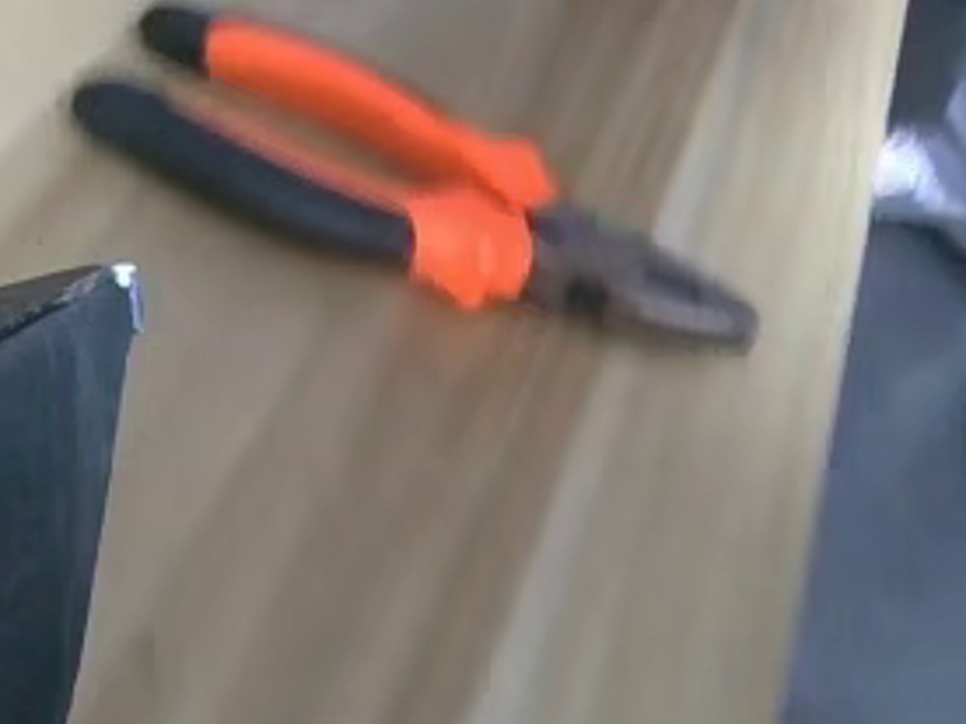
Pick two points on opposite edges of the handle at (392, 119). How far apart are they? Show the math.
True size ~ 10.6 cm
Opposite edges: (150, 8), (554, 193)
Size in pixels = sqrt((554 - 150)**2 + (193 - 8)**2) = 444 px
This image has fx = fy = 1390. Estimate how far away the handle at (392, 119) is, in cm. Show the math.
Distance from the camera = focal length * true size / size in pixels = 1390 * 10.6 / 444 = 33.2 cm
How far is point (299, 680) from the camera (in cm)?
23.4
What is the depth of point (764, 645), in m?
0.266
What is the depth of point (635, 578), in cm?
26.8
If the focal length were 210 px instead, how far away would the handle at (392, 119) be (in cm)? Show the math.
Distance from the camera = focal length * true size / size in pixels = 210 * 10.6 / 444 = 5.0 cm
